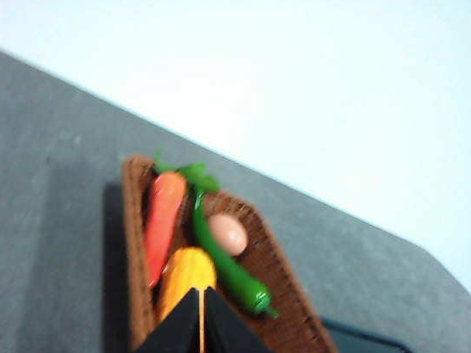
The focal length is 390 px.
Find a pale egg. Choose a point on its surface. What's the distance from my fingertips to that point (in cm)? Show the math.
Where the fingertips would meet: pixel (205, 297), depth: about 12.3 cm
Pale egg: pixel (227, 233), depth: about 46.5 cm
Forward = object depth - fingertip depth = 46.5 - 12.3 = 34.2 cm
Right of the fingertips: about 3.0 cm
Down from the fingertips: about 0.6 cm
Total distance = sqrt(forward^2 + right^2 + down^2) = sqrt(34.2^2 + 3.0^2 + 0.6^2) = 34.3 cm
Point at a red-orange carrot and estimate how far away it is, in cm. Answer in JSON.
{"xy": [162, 220], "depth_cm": 39.9}
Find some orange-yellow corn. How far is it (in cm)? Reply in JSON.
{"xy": [185, 279], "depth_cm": 32.7}
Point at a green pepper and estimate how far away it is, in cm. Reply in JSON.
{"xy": [226, 264], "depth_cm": 42.3}
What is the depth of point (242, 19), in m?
0.693
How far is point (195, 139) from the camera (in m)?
0.816
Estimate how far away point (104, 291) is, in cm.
34.9
